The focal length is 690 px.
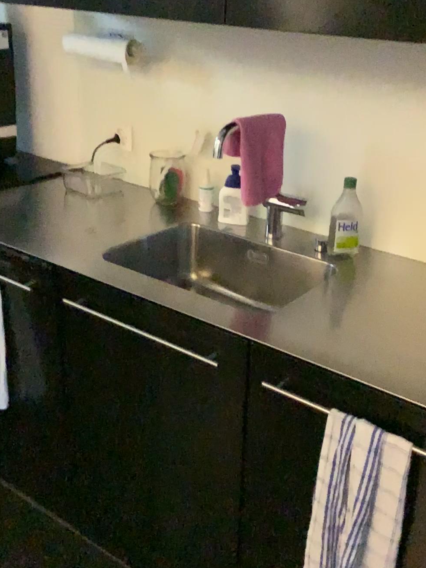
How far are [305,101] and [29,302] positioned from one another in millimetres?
872

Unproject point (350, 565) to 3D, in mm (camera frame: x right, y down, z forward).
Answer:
(255, 521, 1285)

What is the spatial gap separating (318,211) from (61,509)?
1097 millimetres

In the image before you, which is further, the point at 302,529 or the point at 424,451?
the point at 302,529

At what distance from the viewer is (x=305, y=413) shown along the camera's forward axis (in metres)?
1.28

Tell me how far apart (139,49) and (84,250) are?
718 millimetres

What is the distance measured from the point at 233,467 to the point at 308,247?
2.06ft

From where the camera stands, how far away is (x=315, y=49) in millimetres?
1698

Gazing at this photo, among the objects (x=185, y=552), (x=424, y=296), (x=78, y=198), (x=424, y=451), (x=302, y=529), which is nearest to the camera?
(x=424, y=451)

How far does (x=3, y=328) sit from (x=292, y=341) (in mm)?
887

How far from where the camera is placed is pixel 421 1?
1.16m

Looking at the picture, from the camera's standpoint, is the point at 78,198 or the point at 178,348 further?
the point at 78,198

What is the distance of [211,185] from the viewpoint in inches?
78.3

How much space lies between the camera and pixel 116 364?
159cm

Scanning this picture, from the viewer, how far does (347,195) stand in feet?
5.79

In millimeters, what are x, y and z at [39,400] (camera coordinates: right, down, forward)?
(-459, 306, 1858)

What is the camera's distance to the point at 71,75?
2.26 m

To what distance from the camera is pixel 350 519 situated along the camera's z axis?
1.22 meters

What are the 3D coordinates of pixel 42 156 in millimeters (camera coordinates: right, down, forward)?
(-609, -455, 2475)

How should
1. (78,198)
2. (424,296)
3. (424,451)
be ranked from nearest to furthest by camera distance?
(424,451)
(424,296)
(78,198)

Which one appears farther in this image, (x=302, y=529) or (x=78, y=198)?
(x=78, y=198)

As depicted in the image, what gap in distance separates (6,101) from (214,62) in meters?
0.82

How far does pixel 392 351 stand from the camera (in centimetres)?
126
